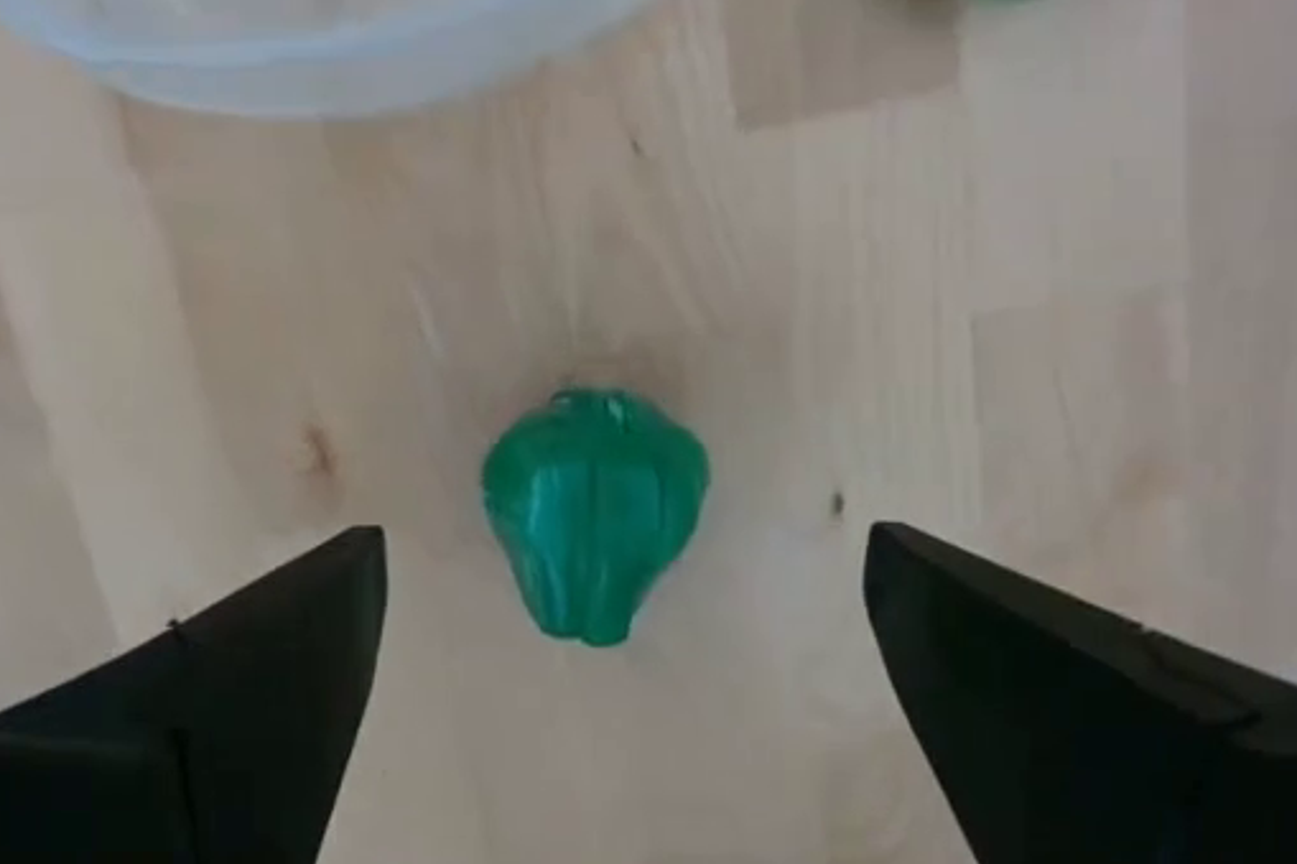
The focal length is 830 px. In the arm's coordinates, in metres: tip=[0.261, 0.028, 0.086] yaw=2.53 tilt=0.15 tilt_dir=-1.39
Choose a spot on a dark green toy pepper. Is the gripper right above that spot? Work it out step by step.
Dark green toy pepper: pixel (594, 467)
Where the gripper would land: (627, 423)
Error right in the image: about -0.006 m
Error up in the image: about -0.008 m
Image right, in the arm's axes = (cos(yaw), sin(yaw)) = (cos(2.53), sin(2.53)) = (-0.819, 0.574)
Image up, in the arm's axes = (-sin(yaw), cos(yaw)) = (-0.574, -0.819)
Move = error right * image right + error up * image up = -0.006 * (-0.819, 0.574) + (-0.008) * (-0.574, -0.819) = (0.010, 0.003) m
Goal = tip + move = (0.261, 0.028) + (0.010, 0.003) = (0.271, 0.031) m
Length of the move = sqrt(0.010^2 + 0.003^2) = 0.010 m
Lined up (within 0.02 m)? 0.010 < 0.02, so yes
